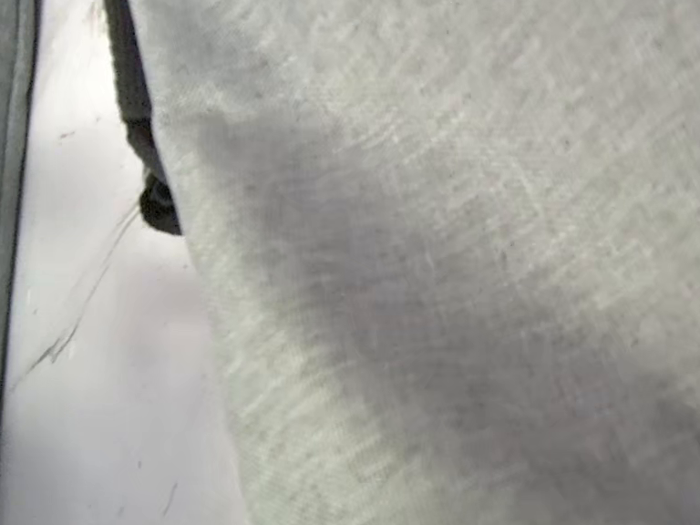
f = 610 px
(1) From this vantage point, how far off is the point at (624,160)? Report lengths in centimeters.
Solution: Roughly 7.5 centimeters
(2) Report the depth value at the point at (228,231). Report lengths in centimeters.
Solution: Roughly 11.1 centimeters
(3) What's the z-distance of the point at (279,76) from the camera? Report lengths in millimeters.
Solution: Roughly 124 millimeters
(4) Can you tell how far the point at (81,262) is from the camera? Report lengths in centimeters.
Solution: Roughly 29.4 centimeters
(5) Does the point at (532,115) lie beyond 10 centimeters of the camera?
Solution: No
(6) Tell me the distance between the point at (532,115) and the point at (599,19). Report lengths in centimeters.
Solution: Roughly 1.5 centimeters
